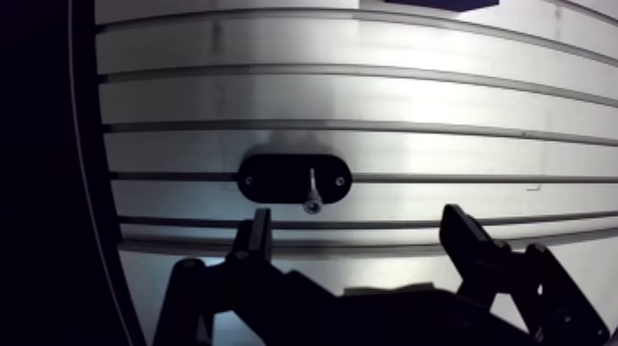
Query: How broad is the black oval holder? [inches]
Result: 1.8 in
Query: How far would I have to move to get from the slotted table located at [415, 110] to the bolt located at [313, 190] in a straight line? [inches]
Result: 4.7 in
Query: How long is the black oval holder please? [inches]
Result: 4.2 in
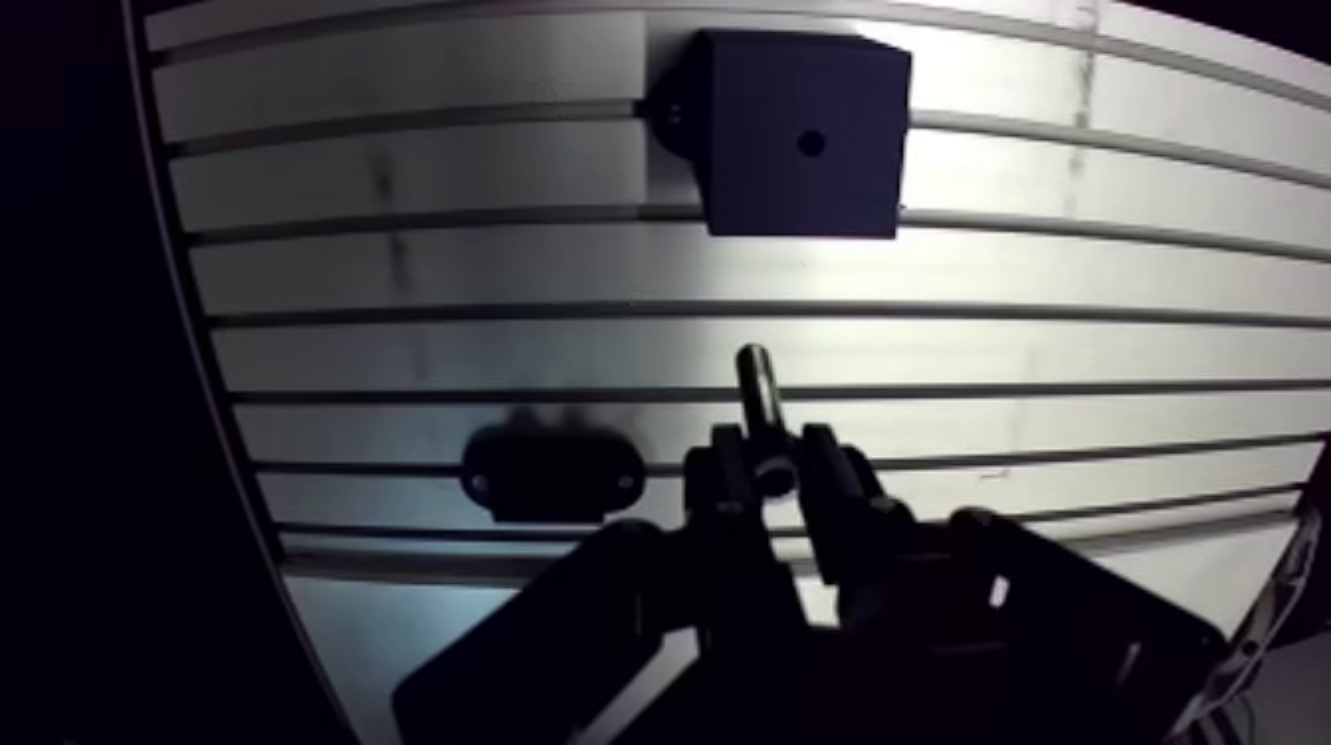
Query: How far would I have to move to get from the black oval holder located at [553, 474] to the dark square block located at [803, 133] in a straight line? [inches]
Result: 9.1 in
